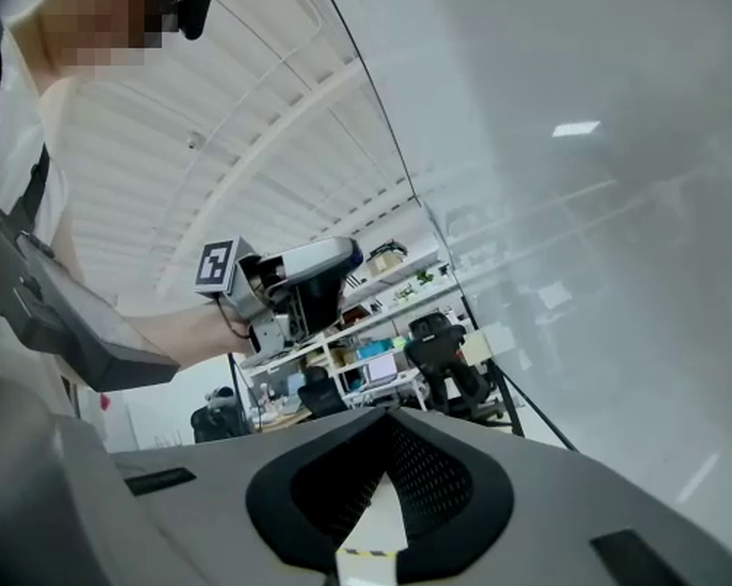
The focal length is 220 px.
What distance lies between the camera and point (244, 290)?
8.38 inches

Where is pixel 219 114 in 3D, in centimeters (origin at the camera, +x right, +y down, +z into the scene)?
(-131.8, -154.1, 142.0)

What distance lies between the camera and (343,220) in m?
3.704

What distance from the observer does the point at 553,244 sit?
15.7cm

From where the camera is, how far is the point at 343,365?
3421 millimetres

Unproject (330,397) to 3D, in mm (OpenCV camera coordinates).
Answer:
(-388, 1099, 2204)

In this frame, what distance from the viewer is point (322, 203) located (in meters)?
3.136

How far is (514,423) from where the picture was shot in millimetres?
926

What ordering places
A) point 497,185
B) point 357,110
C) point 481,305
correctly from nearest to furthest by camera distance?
point 497,185 < point 481,305 < point 357,110

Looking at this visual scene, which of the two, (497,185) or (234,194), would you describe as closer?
(497,185)

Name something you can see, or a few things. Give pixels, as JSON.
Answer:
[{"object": "board", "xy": [653, 213]}]

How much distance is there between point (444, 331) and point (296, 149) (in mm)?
2375

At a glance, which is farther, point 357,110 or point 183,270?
point 183,270

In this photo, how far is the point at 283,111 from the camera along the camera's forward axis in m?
1.648

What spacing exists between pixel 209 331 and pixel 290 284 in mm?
110

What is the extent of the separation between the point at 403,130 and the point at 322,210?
9.862 feet

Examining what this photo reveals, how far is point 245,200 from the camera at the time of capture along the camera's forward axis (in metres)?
2.531

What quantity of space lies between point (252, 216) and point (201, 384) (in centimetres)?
309.1
